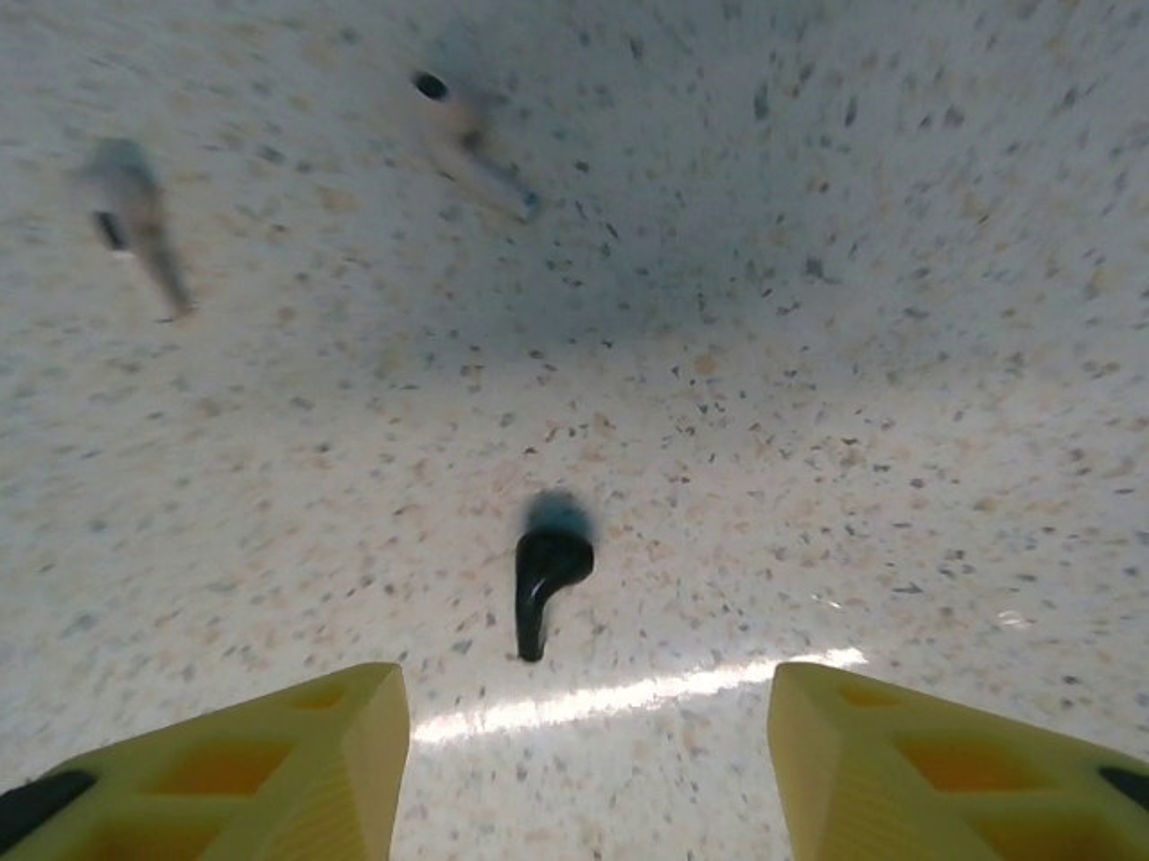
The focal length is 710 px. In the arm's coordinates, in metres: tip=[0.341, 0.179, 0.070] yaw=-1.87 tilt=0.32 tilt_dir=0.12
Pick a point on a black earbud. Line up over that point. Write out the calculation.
Black earbud: at (544, 578)
Where the gripper would land: (623, 554)
Offset right in the picture ≈ -0.015 m
Offset up in the picture ≈ -0.002 m
Picture right, in the arm's axes = (cos(yaw), sin(yaw)) = (cos(-1.87), sin(-1.87)) = (-0.295, -0.956)
Picture up, in the arm's axes = (-sin(yaw), cos(yaw)) = (0.956, -0.295)
Move = offset right · picture right + offset up · picture up = -0.015 · (-0.295, -0.956) + (-0.002) · (0.956, -0.295) = (0.003, 0.015) m
New position = tip + move = (0.341, 0.179) + (0.003, 0.015) = (0.344, 0.194) m
Distance to move = √(0.003² + 0.015²) = 0.015 m
Lined up before the move (within 0.02 m)? 0.015 < 0.02, so yes
